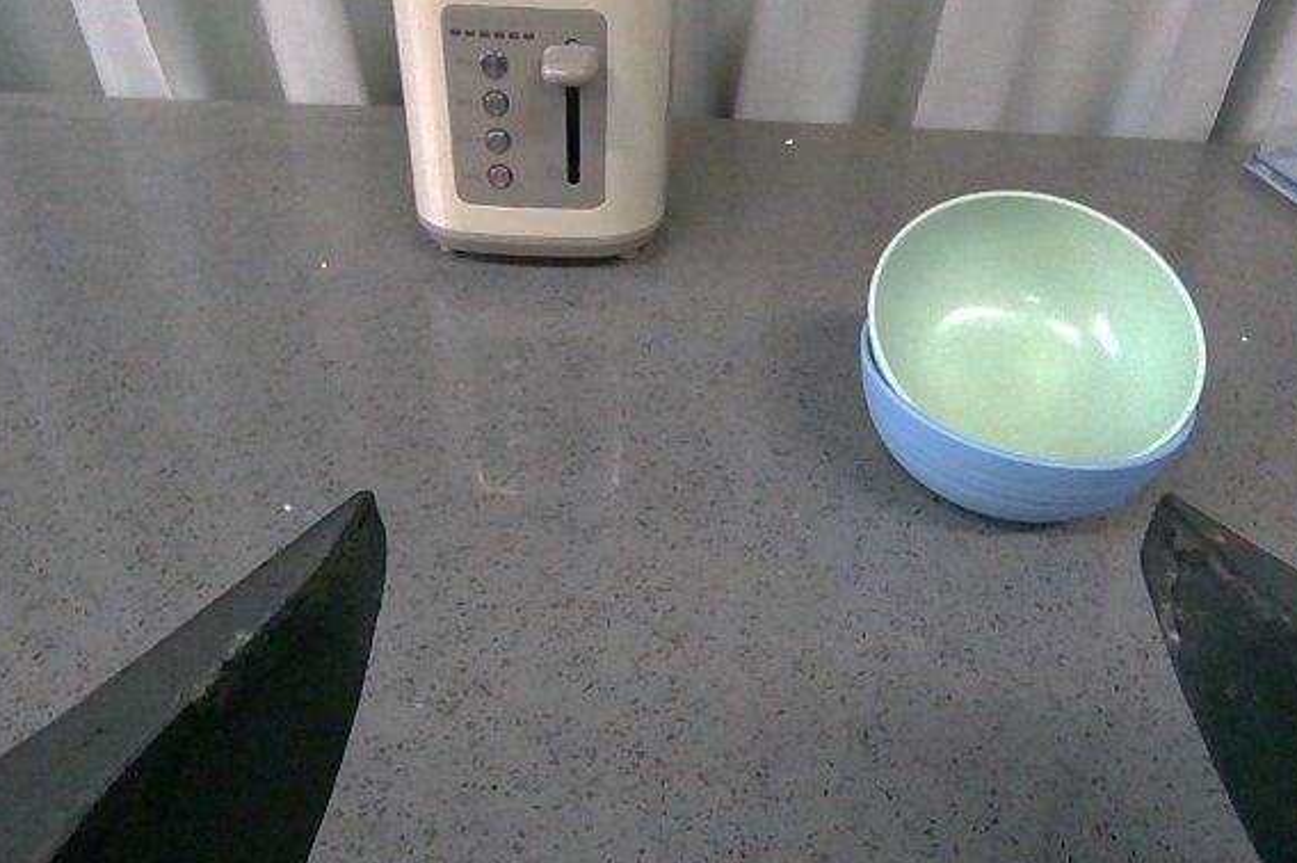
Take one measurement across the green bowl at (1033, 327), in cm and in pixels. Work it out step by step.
True size ≈ 13.2 cm
Edge pixels: (871, 286), (1204, 364)
Size in pixels = √((1204 − 871)² + (364 − 286)²) = 342 px
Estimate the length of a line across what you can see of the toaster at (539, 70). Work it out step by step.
True size ≈ 14.3 cm
Edge pixels: (400, 65), (669, 76)
Size in pixels = √((669 − 400)² + (76 − 65)²) = 269 px
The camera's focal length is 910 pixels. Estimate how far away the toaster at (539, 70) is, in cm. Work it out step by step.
Depth = focal length × true size / size in pixels = 910 × 14.3 / 269 = 48.4 cm
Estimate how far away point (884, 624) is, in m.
0.327
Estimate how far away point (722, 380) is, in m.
0.456
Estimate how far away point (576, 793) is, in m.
0.270
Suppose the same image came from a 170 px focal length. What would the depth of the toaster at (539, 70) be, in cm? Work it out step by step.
Depth = focal length × true size / size in pixels = 170 × 14.3 / 269 = 9.0 cm
